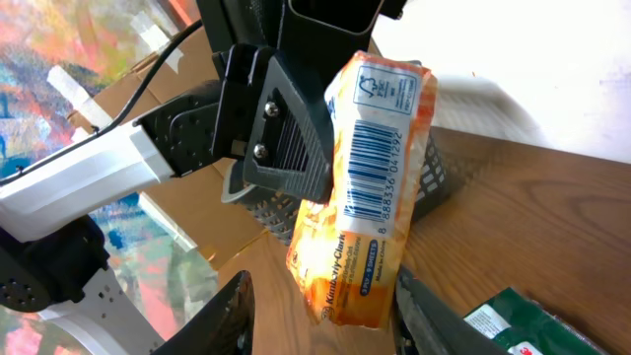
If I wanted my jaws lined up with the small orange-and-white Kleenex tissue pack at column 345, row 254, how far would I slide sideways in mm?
right: 10 millimetres
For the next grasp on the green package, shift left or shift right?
right
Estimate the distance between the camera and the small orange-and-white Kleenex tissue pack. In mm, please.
90 millimetres
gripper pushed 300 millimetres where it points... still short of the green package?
nope
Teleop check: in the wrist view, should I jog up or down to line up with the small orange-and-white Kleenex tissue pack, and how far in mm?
up: 13 millimetres
